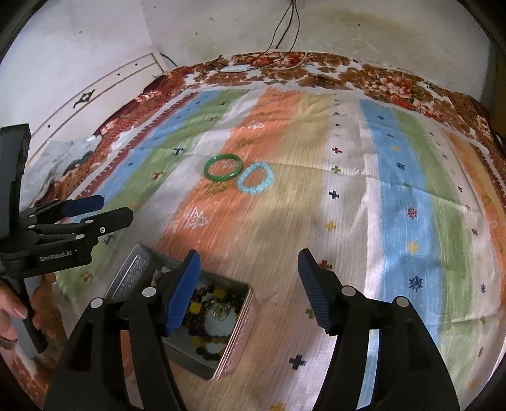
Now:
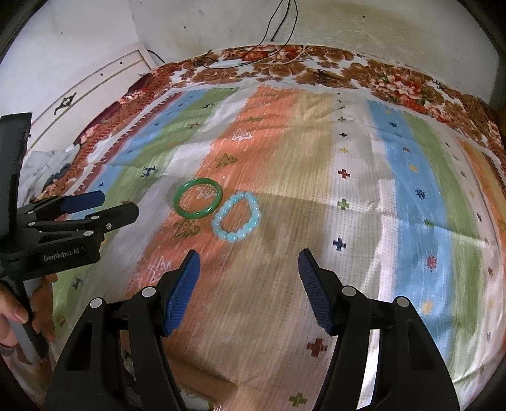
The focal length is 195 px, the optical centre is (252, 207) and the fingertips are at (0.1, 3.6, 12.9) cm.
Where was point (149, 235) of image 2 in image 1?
[183, 194]
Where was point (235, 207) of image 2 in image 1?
[254, 172]
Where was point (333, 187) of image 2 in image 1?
[328, 159]
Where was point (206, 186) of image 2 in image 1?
[229, 160]
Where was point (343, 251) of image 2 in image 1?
[337, 199]
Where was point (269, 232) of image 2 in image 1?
[281, 187]
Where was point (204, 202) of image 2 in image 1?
[229, 170]
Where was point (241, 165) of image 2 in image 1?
[257, 145]
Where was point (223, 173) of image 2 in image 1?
[242, 151]
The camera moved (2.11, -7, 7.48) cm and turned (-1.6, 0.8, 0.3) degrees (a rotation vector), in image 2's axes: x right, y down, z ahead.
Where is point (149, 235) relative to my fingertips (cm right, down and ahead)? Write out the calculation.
In image 1: (183, 194)
Lens distortion: too large to triangulate
Depth ≈ 24.5 cm
Right of the camera ≈ -14.5 cm
Down from the camera ≈ 3.9 cm
Offset = (right, down, depth) - fingertips = (-14.5, 3.9, 24.5) - (0.1, 3.6, 12.9) = (-14.6, 0.3, 11.6) cm
Would the fingertips close on that exact spot? no
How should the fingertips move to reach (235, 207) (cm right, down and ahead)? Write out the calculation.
In image 1: (254, 172)
Lens distortion: small
With the camera's turn undone = (254, 172) rotated by (1.6, -0.8, -0.3) degrees = (251, 166)
Shift in y = 166 - 207 = -41 px
Pixels from centre = 166 - 207 = -41 px
Depth = (focal length · move down - pixels from centre · move ahead) / shift = (195 · (-7) - (-41) · 7.48) / (-41) = (-1365 - (-306.68)) / (-41) = -1058.32 / (-41) = 25.8 cm
Right of the camera = (x - centre x) · depth / focal length = (235 - 252) · 25.8 / 195 = -2.2 cm
Down from the camera = (y - centre y) · depth / focal length = (207 - 207) · 25.8 / 195 = 0.0 cm
Offset = (right, down, depth) - fingertips = (-2.2, 0.0, 25.8) - (0.1, 3.6, 12.9) = (-2.3, -3.6, 12.9) cm
Would the fingertips close on that exact spot? no
